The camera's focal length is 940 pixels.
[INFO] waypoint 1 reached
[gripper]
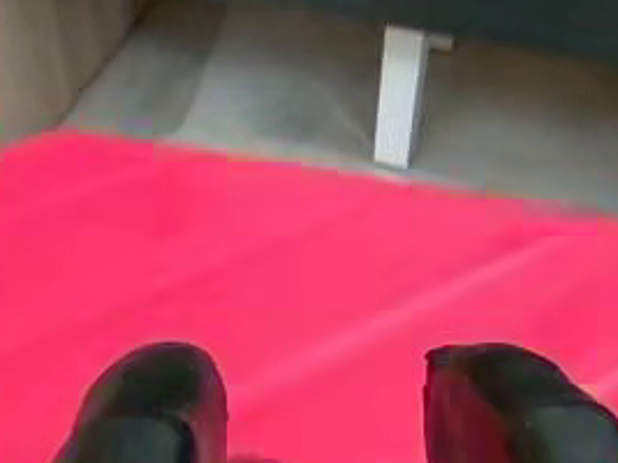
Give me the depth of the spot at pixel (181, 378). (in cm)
8.3 centimetres
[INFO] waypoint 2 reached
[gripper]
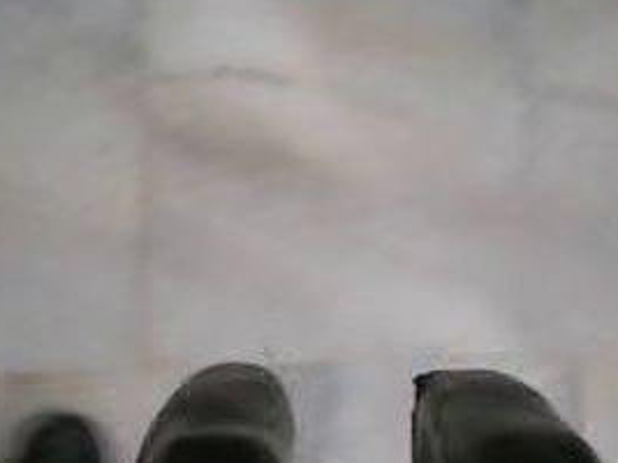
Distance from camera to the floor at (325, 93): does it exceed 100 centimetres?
no
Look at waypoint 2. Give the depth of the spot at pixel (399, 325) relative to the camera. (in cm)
67.4 centimetres
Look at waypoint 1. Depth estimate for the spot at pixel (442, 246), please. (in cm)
28.5 centimetres
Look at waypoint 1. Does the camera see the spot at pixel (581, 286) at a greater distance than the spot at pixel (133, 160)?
no
